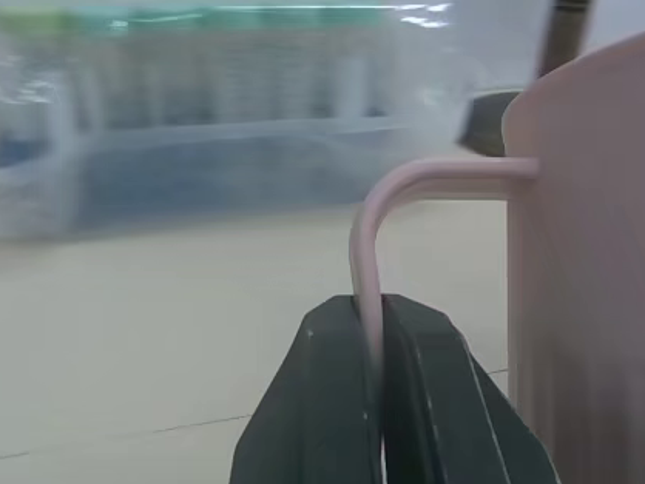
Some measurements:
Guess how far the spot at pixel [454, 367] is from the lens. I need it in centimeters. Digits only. 7.0
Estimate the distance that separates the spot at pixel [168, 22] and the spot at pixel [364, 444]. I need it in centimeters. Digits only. 31.0
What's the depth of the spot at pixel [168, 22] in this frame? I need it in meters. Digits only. 0.326
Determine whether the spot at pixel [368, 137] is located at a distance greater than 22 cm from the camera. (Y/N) Y
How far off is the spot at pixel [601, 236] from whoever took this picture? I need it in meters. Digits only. 0.087
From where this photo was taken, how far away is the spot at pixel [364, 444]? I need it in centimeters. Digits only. 6.1
